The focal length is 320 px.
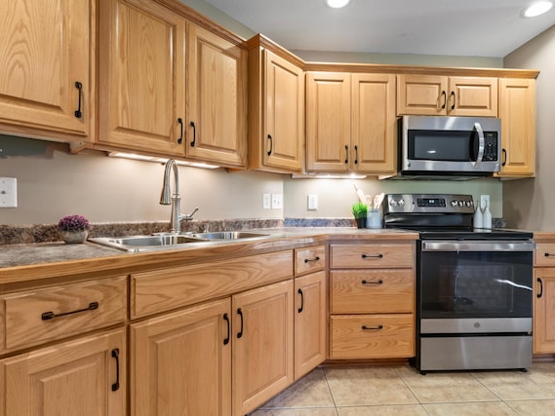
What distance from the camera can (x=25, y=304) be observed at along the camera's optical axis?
0.86 metres

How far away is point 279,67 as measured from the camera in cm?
213

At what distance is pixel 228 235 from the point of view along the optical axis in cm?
209

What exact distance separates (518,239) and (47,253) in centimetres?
255

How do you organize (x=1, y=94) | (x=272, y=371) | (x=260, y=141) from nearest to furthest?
(x=1, y=94)
(x=272, y=371)
(x=260, y=141)

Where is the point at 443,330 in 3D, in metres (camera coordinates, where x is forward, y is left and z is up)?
(2.06, -1.08, -0.80)

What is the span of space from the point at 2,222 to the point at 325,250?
1.60 metres

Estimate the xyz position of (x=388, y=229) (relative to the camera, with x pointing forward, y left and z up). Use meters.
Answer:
(2.45, -0.86, -0.17)

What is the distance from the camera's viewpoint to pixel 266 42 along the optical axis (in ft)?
6.59

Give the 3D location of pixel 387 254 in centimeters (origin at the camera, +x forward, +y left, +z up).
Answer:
(208, -72, -31)

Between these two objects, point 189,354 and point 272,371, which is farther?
point 272,371

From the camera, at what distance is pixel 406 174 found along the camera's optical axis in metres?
2.44

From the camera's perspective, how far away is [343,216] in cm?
270

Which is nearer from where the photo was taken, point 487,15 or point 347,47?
point 487,15

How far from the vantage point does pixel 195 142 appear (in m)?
1.73

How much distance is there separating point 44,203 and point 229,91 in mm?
1110

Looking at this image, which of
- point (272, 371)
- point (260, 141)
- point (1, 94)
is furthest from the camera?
point (260, 141)

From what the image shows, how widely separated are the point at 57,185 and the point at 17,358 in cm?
88

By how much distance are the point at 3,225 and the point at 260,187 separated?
153cm

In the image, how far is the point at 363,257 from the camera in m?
2.08

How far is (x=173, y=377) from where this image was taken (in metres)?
1.20

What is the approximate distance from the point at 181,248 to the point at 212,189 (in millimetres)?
1001

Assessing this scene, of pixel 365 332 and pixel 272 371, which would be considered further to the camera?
pixel 365 332
